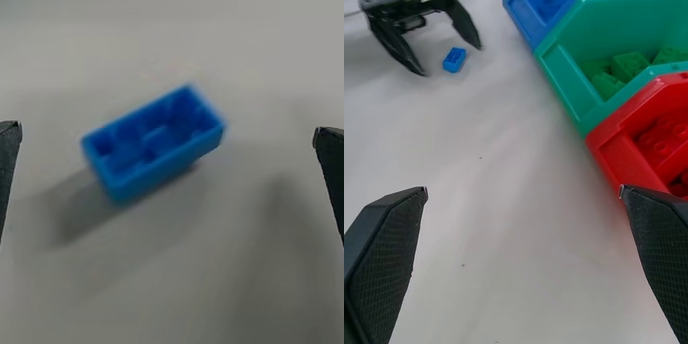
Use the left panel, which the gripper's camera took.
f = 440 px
**Question:** Can I get the width of the blue block near (153, 140)? Measure in inches.
**Answer:** 0.8

**Question:** How much does the blue block near (153, 140) measure along its longest side? Measure in inches.
**Answer:** 1.3

**Question:** So how far away from us is the blue block near (153, 140) in this picture? Measure in inches.
**Answer:** 4.4

